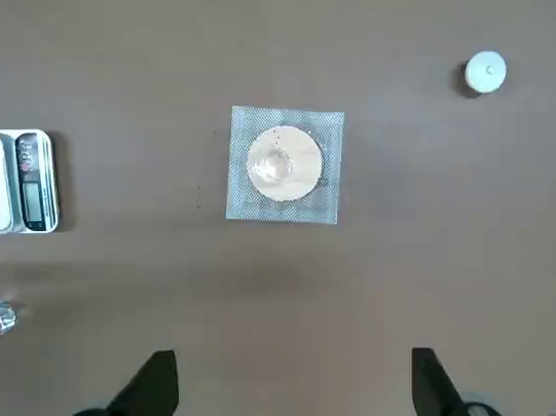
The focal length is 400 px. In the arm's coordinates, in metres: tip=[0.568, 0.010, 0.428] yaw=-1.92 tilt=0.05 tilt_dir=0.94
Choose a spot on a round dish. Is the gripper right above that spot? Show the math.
Round dish: at (286, 164)
Going straight down, the gripper lands at: (328, 219)
Gap right in the picture ~ -0.042 m
Gap up in the picture ~ 0.076 m
Picture right, in the arm's axes = (cos(yaw), sin(yaw)) = (cos(-1.92), sin(-1.92)) = (-0.342, -0.940)
Picture up, in the arm's axes = (-sin(yaw), cos(yaw)) = (0.940, -0.342)
Move = gap right * picture right + gap up * picture up = -0.042 * (-0.342, -0.940) + 0.076 * (0.940, -0.342) = (0.086, 0.013) m
Goal = tip + move = (0.568, 0.010) + (0.086, 0.013) = (0.654, 0.023) m
Length of the move = sqrt(0.086**2 + 0.013**2) = 0.087 m
Lined up (within 0.02 m)? 0.087 >= 0.02, so no
